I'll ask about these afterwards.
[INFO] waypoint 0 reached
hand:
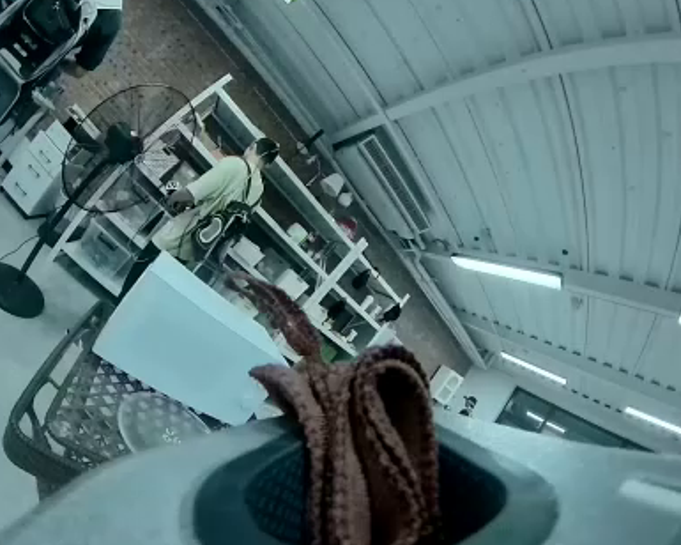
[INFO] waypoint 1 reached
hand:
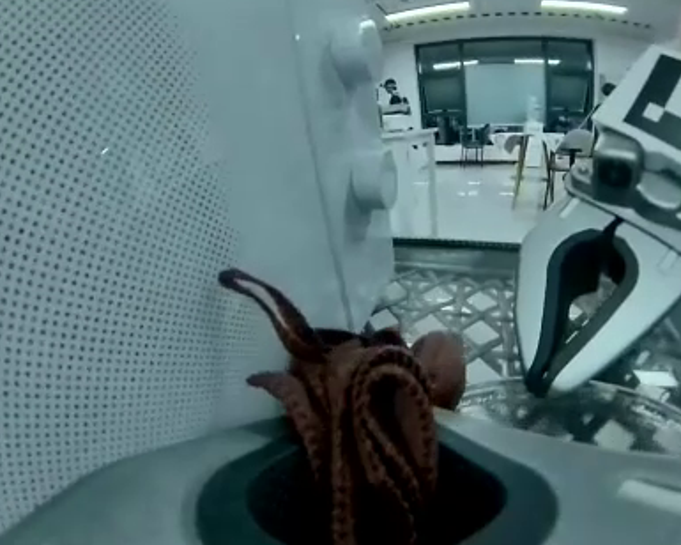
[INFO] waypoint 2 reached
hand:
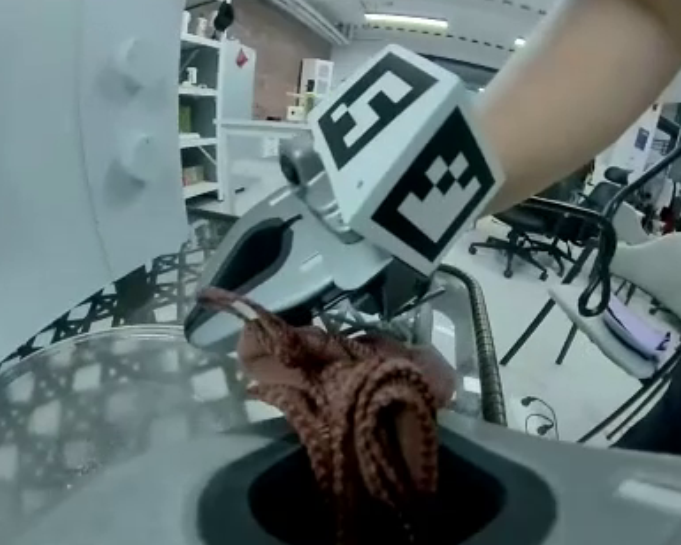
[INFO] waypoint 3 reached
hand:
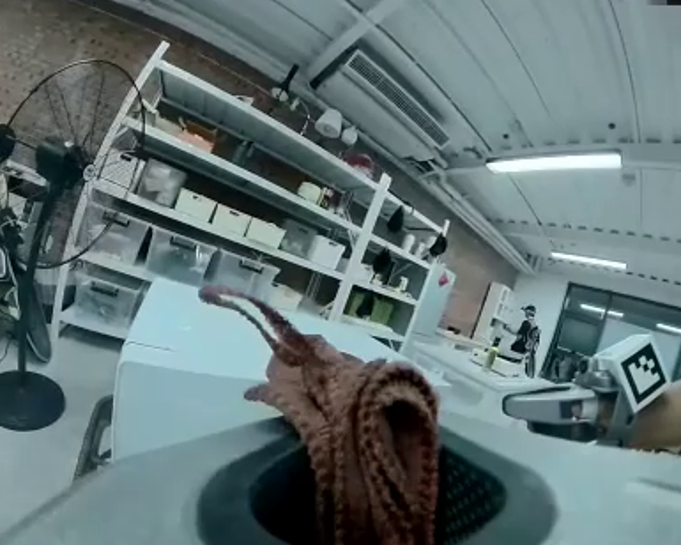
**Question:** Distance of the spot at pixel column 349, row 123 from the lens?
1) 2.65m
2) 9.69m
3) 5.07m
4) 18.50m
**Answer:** 1) 2.65m

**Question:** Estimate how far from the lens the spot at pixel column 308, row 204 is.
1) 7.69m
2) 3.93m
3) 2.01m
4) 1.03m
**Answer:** 3) 2.01m

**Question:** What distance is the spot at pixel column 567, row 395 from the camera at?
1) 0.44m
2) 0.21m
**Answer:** 2) 0.21m

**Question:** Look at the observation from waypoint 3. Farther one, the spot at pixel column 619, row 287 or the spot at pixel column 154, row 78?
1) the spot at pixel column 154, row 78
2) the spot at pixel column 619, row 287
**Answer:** 2) the spot at pixel column 619, row 287

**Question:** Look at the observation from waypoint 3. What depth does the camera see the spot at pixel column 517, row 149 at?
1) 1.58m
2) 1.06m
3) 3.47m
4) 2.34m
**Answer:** 4) 2.34m

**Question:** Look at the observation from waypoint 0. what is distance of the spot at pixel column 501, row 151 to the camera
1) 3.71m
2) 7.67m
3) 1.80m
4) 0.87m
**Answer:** 3) 1.80m

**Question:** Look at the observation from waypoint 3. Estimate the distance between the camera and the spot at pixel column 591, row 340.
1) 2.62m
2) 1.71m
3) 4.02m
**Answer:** 3) 4.02m

